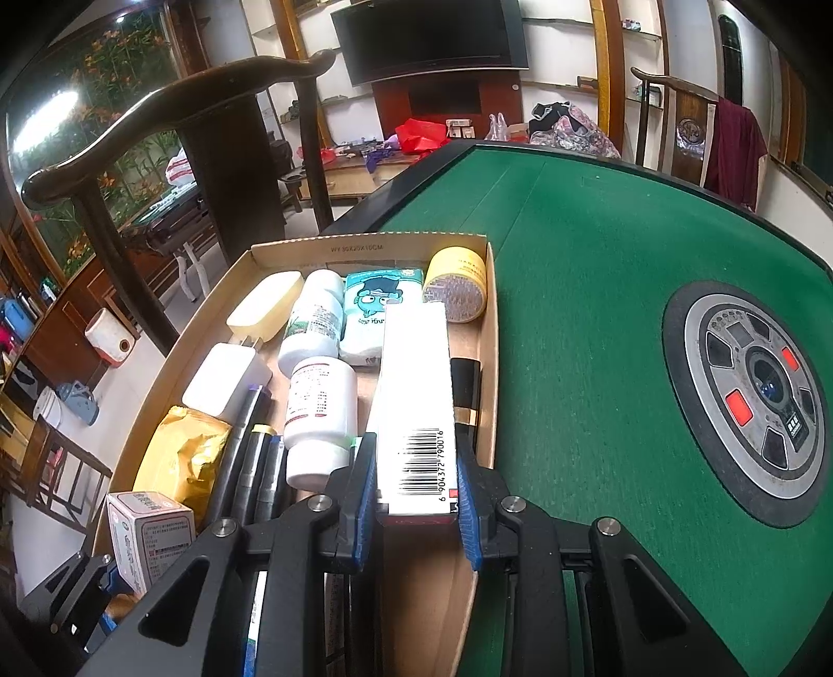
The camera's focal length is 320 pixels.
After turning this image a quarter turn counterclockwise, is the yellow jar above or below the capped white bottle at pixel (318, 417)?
above
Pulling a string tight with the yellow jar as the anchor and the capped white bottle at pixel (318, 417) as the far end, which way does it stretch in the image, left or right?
left
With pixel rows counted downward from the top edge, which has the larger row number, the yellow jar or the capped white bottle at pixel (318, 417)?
the capped white bottle
